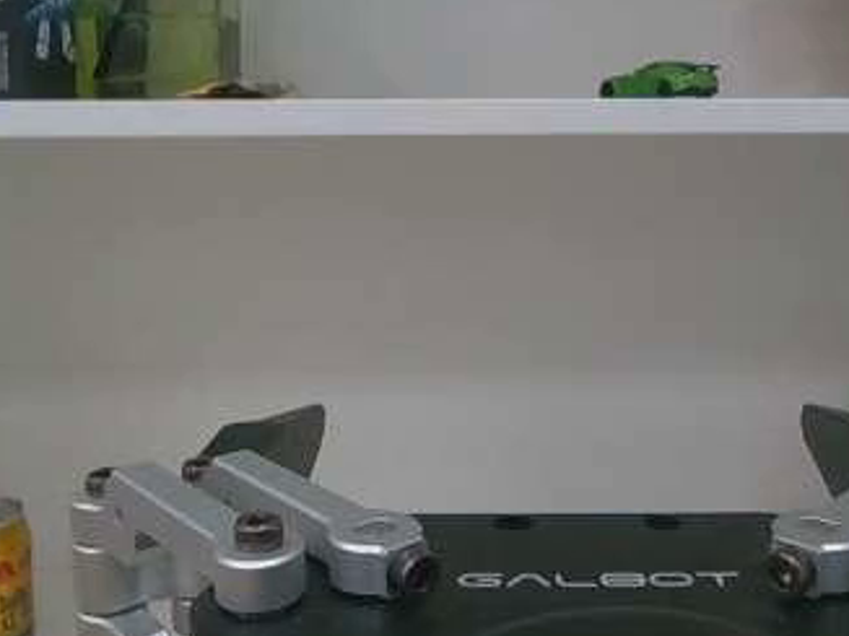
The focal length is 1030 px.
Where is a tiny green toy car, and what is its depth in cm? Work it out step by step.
Location: (668, 79)
Edges: (608, 79), (717, 79)
Apparent size = 717 - 608 = 109 px
Actual size ≈ 7.2 cm
Depth = focal length · actual size / apparent size = 1030 · 7.2 / 109 = 68.0 cm
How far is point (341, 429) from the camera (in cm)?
77.2
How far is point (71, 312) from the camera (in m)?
0.755
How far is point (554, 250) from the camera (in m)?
0.778
